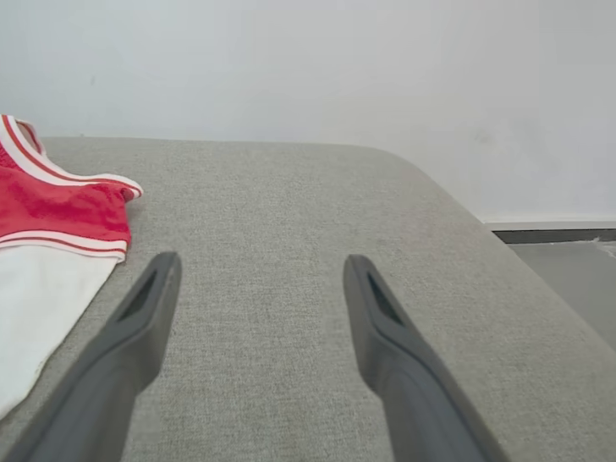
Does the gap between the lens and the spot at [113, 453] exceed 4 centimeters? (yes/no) yes
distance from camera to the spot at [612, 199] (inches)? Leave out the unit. 43.4
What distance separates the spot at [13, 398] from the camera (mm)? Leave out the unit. 172
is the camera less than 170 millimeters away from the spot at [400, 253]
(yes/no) no
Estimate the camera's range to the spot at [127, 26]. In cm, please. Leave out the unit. 58.7
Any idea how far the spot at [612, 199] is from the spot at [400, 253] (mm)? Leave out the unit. 1048
